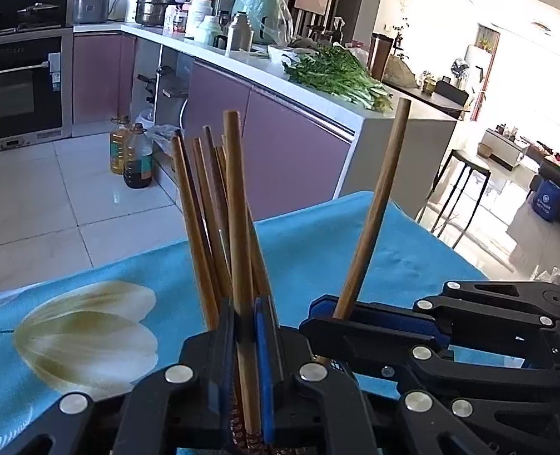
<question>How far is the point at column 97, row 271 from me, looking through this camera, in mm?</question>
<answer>I'd say 291 mm.</answer>
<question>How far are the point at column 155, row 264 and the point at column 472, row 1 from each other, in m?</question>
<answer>Around 6.168 m, point to point.</answer>
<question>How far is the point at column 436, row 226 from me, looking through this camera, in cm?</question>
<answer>I'd estimate 250.1 cm.</answer>
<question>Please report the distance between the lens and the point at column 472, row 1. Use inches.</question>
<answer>I'd estimate 157.3 in.</answer>
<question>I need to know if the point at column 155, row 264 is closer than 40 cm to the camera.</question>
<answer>Yes</answer>
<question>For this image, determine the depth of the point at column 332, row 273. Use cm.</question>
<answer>Depth: 39.6 cm.</answer>
